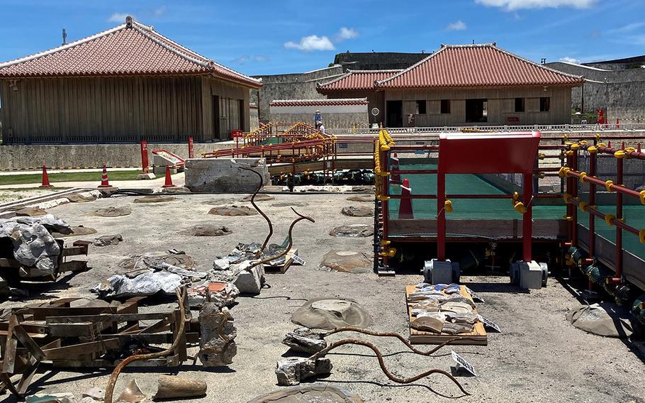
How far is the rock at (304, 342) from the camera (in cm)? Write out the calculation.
Edges: (285, 334), (325, 348)
Real size ≈ 36.3 cm
Apparent size = √((325 − 285)² + (348 − 334)²) = 42 px
Focal length ≈ 640 px
Distance = focal length × real size / apparent size = 640 × 36.3 / 42 = 553.1 cm
